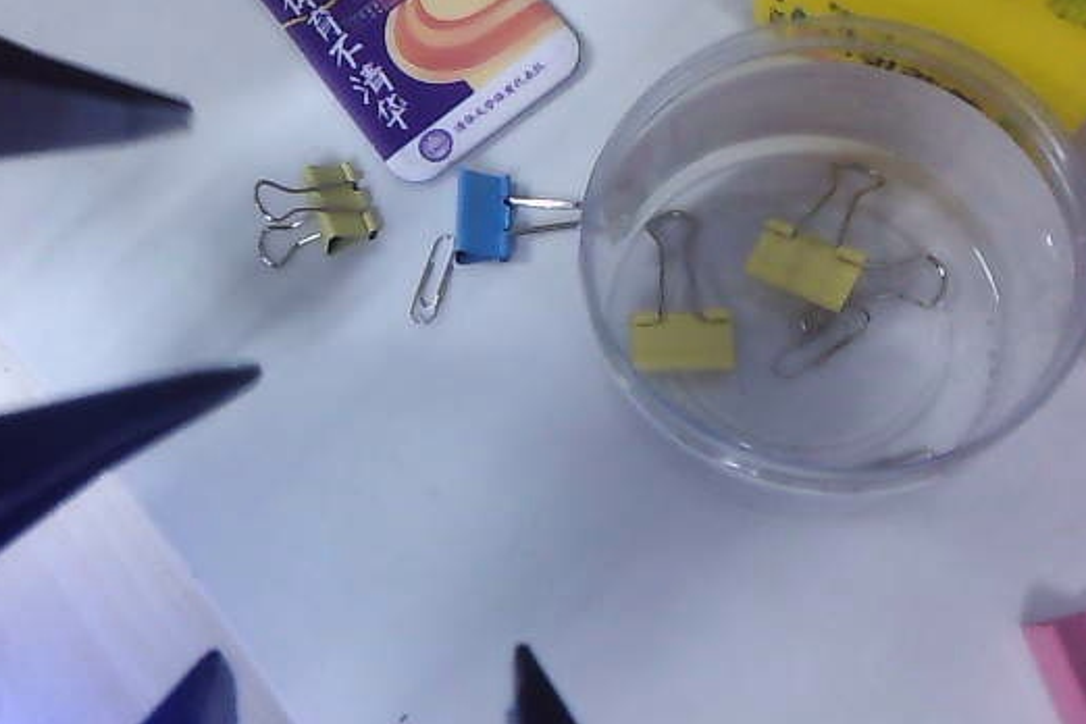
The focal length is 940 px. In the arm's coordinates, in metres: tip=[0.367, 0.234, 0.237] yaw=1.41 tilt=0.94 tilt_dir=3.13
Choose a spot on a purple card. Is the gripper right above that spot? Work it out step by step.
Purple card: at (410, 13)
Where the gripper would land: (552, 668)
Offset right in the picture ≈ -0.041 m
Offset up in the picture ≈ 0.191 m
Picture right, in the arm's axes = (cos(yaw), sin(yaw)) = (cos(1.41), sin(1.41)) = (0.160, 0.987)
Picture up, in the arm's axes = (-sin(yaw), cos(yaw)) = (-0.987, 0.160)
Move = offset right × picture right + offset up × picture up = -0.041 × (0.160, 0.987) + 0.191 × (-0.987, 0.160) = (-0.195, -0.010) m
New position = tip + move = (0.367, 0.234) + (-0.195, -0.010) = (0.172, 0.224) m
Length of the move = √((-0.195)² + (-0.010)²) = 0.195 m
Lined up (within 0.02 m)? 0.195 ≥ 0.02, so no
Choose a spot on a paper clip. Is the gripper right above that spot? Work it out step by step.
Paper clip: at (427, 279)
Where the gripper would land: (552, 668)
Offset right in the picture ≈ -0.035 m
Offset up in the picture ≈ 0.104 m
Picture right, in the arm's axes = (cos(yaw), sin(yaw)) = (cos(1.41), sin(1.41)) = (0.160, 0.987)
Picture up, in the arm's axes = (-sin(yaw), cos(yaw)) = (-0.987, 0.160)
Move = offset right × picture right + offset up × picture up = -0.035 × (0.160, 0.987) + 0.104 × (-0.987, 0.160) = (-0.108, -0.018) m
New position = tip + move = (0.367, 0.234) + (-0.108, -0.018) = (0.259, 0.216) m
Length of the move = √((-0.108)² + (-0.018)²) = 0.109 m
Lined up (within 0.02 m)? 0.109 ≥ 0.02, so no
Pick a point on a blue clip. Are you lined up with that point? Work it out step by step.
Blue clip: at (487, 213)
Where the gripper would land: (552, 668)
Offset right in the picture ≈ -0.015 m
Offset up in the picture ≈ 0.119 m
Picture right, in the arm's axes = (cos(yaw), sin(yaw)) = (cos(1.41), sin(1.41)) = (0.160, 0.987)
Picture up, in the arm's axes = (-sin(yaw), cos(yaw)) = (-0.987, 0.160)
Move = offset right × picture right + offset up × picture up = -0.015 × (0.160, 0.987) + 0.119 × (-0.987, 0.160) = (-0.120, 0.004) m
New position = tip + move = (0.367, 0.234) + (-0.120, 0.004) = (0.247, 0.238) m
Length of the move = √((-0.120)² + 0.004²) = 0.120 m
Lined up (within 0.02 m)? 0.120 ≥ 0.02, so no
